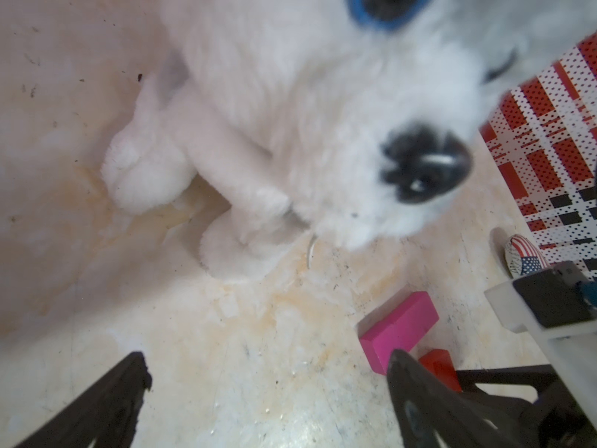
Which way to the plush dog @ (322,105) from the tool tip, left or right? Right.
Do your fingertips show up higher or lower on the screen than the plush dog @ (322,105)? Lower.
